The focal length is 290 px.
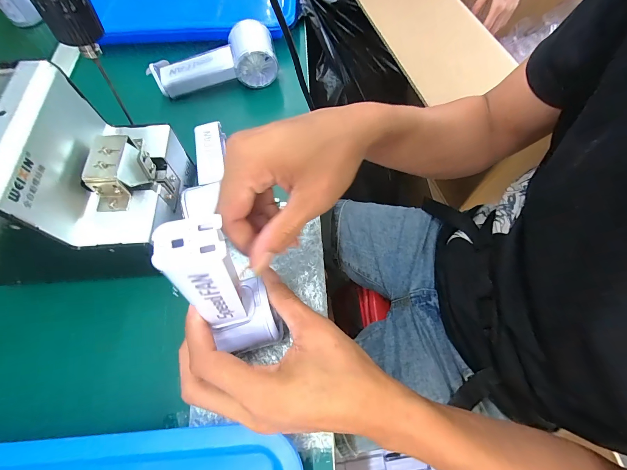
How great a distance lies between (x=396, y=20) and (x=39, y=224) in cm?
71.8

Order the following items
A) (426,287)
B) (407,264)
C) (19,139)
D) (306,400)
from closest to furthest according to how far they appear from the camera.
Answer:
(306,400) < (19,139) < (426,287) < (407,264)

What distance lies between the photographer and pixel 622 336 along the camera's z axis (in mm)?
200

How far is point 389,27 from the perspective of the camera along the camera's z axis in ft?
2.052

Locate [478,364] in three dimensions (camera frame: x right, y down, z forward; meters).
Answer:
(0.206, 0.162, 0.362)

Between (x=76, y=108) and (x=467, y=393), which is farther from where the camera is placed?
(x=467, y=393)

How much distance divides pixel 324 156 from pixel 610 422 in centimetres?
29.5

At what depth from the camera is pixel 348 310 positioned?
0.951 meters

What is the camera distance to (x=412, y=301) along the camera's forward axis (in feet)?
1.405

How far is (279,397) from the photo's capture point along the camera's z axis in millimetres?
175

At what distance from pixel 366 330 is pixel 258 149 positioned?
412 millimetres

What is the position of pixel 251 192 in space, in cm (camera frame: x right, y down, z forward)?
(-3.8, -2.6, 18.0)

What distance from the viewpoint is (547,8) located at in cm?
71.2

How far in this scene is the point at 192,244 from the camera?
0.452ft

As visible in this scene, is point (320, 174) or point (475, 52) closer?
point (320, 174)

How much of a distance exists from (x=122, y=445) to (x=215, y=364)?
108 millimetres

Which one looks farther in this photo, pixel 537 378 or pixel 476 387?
pixel 476 387

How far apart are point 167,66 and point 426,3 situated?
55.5 centimetres

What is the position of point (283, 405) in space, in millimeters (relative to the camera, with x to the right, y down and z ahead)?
(-18, 103, 175)

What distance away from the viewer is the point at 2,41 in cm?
85.2

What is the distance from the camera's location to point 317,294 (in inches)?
10.73

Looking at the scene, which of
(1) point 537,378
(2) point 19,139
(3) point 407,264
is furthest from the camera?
(3) point 407,264

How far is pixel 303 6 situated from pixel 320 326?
1.674 ft
